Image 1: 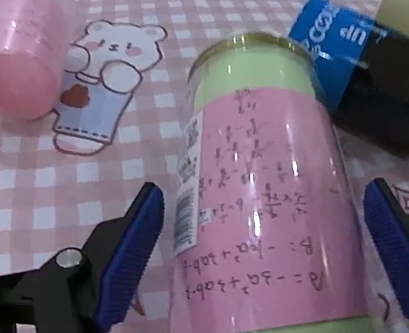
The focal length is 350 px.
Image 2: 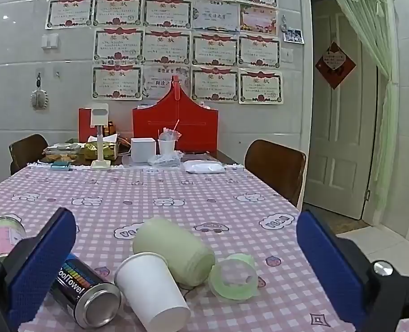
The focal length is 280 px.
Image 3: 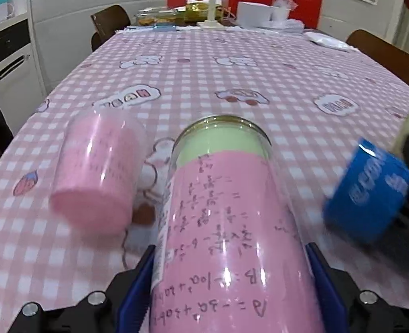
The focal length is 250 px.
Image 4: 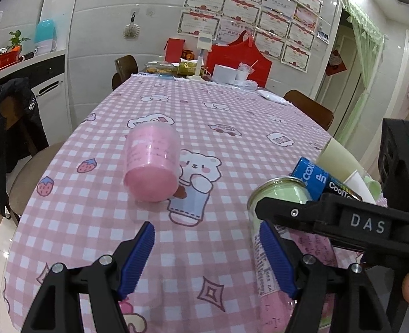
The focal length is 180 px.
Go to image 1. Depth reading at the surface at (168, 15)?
around 0.275 m

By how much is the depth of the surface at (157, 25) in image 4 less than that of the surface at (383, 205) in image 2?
1.078 m

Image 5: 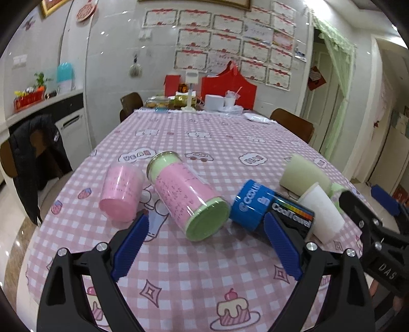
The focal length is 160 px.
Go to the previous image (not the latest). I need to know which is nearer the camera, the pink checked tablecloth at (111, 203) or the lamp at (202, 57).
the pink checked tablecloth

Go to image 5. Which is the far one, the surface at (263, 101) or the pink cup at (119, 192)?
the surface at (263, 101)

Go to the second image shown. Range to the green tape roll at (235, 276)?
around 0.356 m

